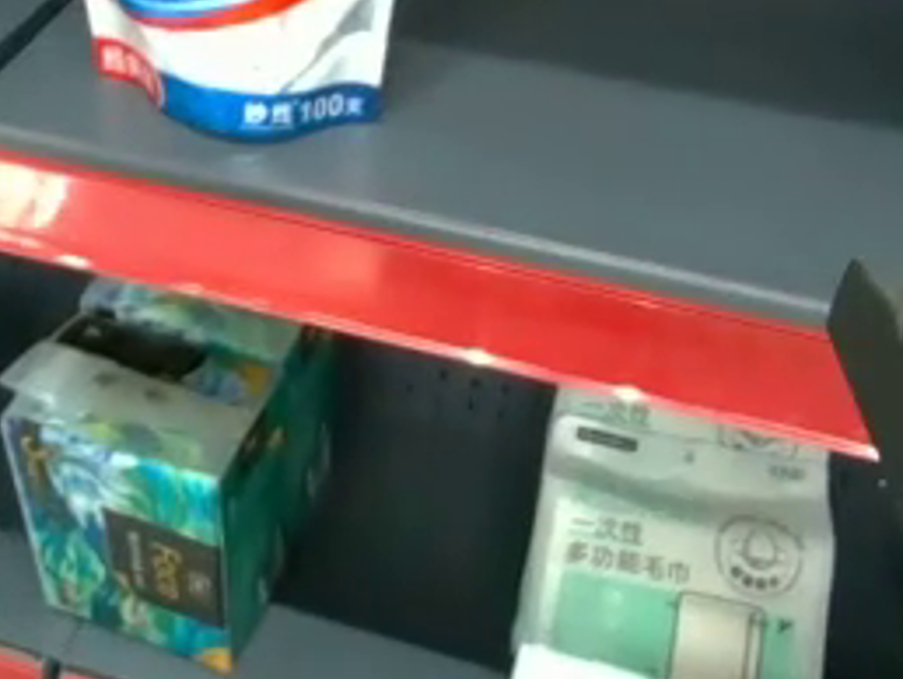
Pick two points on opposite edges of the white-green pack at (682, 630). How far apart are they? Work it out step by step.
Real size ≈ 16.8 cm
Endpoints: (519, 607), (821, 650)
Size in the image = sqrt((821 - 519)^2 + (650 - 607)^2) = 305 px
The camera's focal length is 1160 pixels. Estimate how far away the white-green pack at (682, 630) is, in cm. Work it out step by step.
Distance from the camera = focal length * real size / size in the image = 1160 * 16.8 / 305 = 63.9 cm
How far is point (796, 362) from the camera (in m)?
0.383
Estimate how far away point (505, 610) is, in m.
0.738
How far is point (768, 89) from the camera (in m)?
0.488
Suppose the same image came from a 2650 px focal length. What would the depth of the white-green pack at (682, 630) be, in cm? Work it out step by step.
Distance from the camera = focal length * real size / size in the image = 2650 * 16.8 / 305 = 146.0 cm
